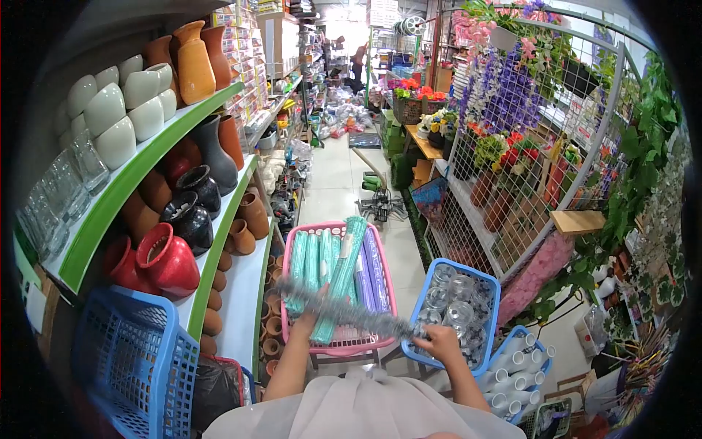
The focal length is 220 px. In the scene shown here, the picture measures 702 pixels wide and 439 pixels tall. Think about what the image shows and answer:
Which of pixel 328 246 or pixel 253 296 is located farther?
pixel 253 296

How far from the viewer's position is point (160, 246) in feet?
1.27

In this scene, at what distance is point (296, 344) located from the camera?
403mm

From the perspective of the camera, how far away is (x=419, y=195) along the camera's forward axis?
146.9 centimetres

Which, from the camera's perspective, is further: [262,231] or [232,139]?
[262,231]

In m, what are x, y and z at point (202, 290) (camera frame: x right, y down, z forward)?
(-0.389, 0.184, 0.447)

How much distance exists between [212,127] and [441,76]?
94.53 inches

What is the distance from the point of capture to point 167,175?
1.611 ft

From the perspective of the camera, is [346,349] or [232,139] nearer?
[346,349]

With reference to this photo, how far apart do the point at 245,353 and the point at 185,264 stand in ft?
1.67

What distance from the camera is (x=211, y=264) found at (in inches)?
20.14

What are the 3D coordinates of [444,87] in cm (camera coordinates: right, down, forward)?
(98.8, -145.8, 205.4)

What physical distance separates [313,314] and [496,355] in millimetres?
782

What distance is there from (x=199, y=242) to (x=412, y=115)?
6.557ft

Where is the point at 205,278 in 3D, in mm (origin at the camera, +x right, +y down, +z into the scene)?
(-393, 160, 471)

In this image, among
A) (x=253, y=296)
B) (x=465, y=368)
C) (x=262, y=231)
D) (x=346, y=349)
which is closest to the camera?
(x=465, y=368)

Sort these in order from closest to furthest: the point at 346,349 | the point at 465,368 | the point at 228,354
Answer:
the point at 465,368 → the point at 346,349 → the point at 228,354

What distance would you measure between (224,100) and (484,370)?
1.24 metres

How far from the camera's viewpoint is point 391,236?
1.96 metres

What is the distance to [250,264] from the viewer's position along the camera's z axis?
98.1cm

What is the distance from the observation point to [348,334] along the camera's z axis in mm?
661

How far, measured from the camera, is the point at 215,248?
21.44 inches

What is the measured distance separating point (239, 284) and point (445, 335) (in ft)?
2.90
